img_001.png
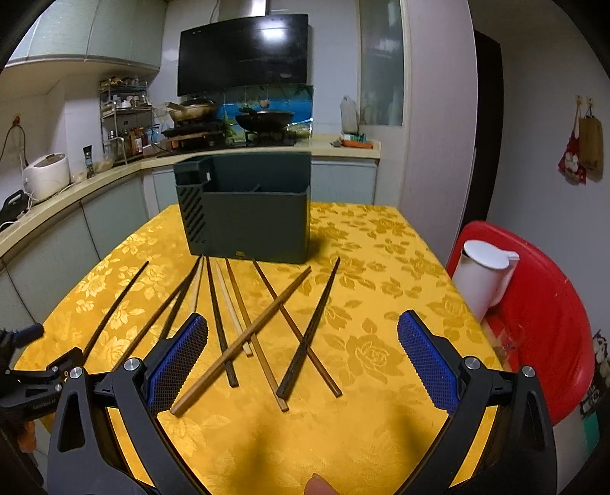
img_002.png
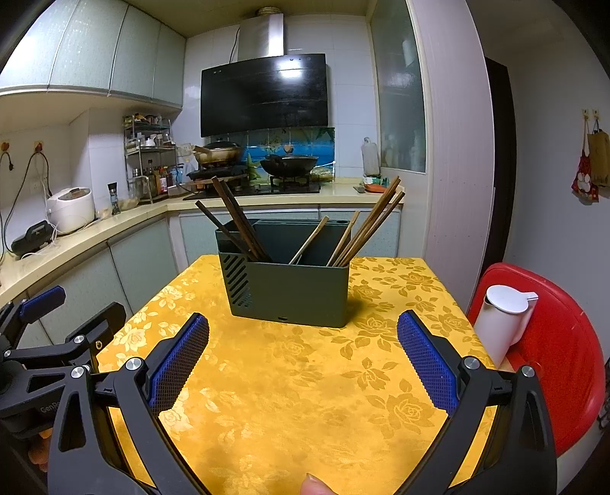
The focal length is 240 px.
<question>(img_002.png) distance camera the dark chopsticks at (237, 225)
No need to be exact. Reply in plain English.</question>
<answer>The distance from the camera to the dark chopsticks at (237, 225) is 33 centimetres.</answer>
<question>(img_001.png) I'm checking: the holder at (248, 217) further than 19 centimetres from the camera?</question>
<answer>Yes</answer>
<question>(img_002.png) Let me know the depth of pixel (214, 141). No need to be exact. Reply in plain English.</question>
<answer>Judging by eye, pixel (214, 141) is 148 centimetres from the camera.</answer>
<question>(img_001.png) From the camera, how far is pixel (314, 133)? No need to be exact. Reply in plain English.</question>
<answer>Along the camera's viewing axis, pixel (314, 133) is 141 centimetres out.</answer>
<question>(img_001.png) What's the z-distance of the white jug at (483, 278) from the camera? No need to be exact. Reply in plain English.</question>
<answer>The white jug at (483, 278) is at a depth of 41 centimetres.</answer>
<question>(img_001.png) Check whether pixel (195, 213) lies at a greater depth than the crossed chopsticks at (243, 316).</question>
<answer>Yes</answer>
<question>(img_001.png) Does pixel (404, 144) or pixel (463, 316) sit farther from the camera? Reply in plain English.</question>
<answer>Of pixel (404, 144) and pixel (463, 316), the one sitting further away is pixel (404, 144).</answer>
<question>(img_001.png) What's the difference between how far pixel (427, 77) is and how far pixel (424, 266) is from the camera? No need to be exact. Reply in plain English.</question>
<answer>The offset in depth of pixel (427, 77) relative to pixel (424, 266) is 19 centimetres.</answer>
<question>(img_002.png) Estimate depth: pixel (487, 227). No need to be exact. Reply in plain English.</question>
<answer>Judging by eye, pixel (487, 227) is 73 centimetres from the camera.</answer>
